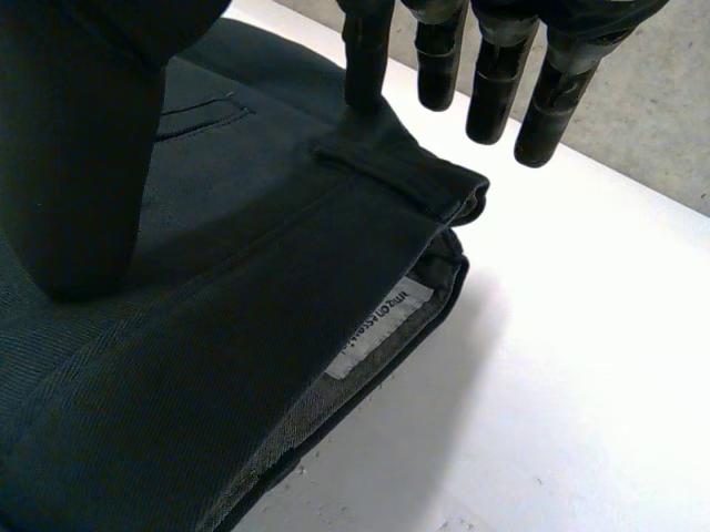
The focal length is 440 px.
I'm trying to tell which is farther from the camera, point 675,167 or point 443,480. Format: JSON
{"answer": "point 675,167"}

Find the distance between the white label at 384,327 and point 675,140. (Unit: centimetres) Format: JSON
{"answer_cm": 52.2}

Where along the depth axis is point 336,508, counting from the camera? (Unit: centimetres) Format: JSON
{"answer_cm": 11.7}

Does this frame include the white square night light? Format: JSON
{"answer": false}

